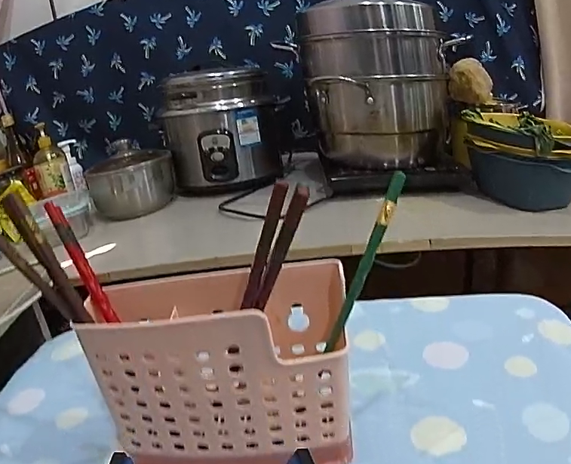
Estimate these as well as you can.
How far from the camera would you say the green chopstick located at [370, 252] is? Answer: Looks like 0.317 metres.
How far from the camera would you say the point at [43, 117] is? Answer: Looks like 1.187 metres.
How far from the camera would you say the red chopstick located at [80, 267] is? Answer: Looks like 0.323 metres.
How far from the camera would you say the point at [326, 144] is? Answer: Looks like 0.911 metres.
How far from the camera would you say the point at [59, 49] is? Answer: Looks like 1.103 metres.
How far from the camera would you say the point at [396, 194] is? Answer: Looks like 0.316 metres.
